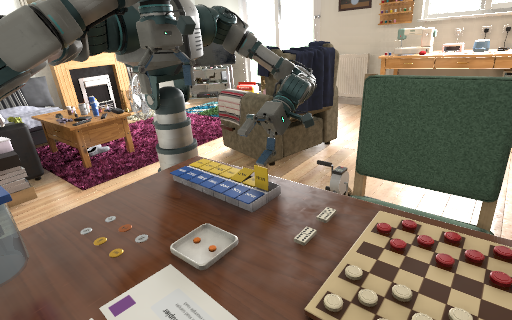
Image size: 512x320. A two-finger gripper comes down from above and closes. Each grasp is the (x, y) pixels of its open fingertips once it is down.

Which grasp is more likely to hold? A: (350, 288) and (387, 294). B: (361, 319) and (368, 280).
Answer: B

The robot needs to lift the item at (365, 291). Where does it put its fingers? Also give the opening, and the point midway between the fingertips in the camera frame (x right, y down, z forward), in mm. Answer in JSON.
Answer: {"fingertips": [[349, 295], [386, 304]], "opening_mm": 46, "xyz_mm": [143, 179, 391]}

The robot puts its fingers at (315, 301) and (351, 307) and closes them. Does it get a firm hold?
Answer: Yes

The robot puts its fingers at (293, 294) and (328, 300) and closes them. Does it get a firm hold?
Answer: No

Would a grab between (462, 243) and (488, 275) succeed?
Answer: No

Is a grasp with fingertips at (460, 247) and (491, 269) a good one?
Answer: Yes

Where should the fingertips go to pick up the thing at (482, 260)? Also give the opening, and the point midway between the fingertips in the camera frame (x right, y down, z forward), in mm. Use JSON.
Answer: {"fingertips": [[446, 251], [504, 264]], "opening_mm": 69, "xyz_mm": [319, 143, 446]}

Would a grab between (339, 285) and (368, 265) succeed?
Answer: Yes

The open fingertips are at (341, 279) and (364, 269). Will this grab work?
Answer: Yes

